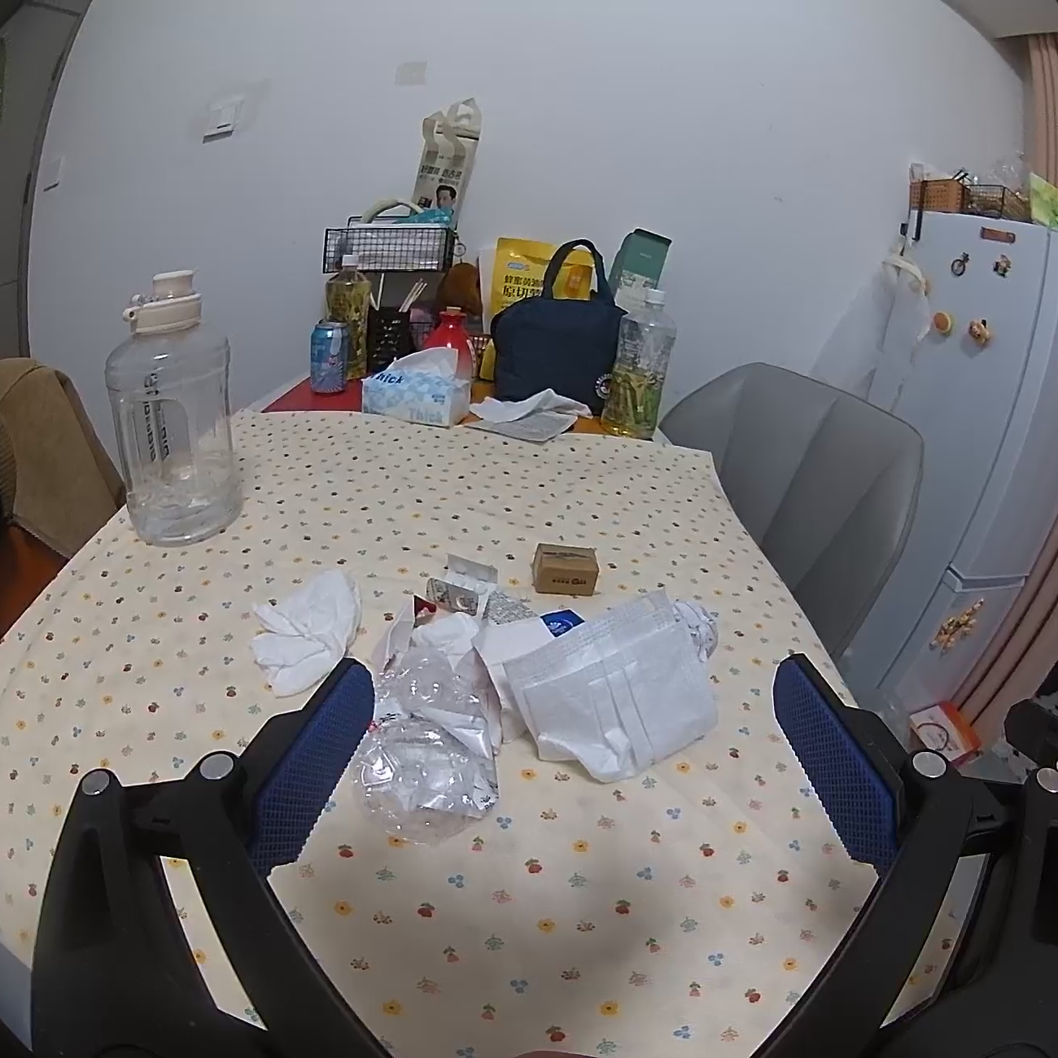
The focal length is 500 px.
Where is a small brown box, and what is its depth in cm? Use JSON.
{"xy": [567, 566], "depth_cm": 37.9}
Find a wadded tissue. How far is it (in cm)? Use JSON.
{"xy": [310, 631], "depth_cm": 28.3}
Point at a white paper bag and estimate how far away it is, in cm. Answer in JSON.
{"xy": [620, 692], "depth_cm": 24.7}
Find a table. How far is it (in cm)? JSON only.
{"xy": [570, 936], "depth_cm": 16.5}
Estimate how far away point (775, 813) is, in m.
0.234
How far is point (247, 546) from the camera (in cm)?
36.2
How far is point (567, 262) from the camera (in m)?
0.846
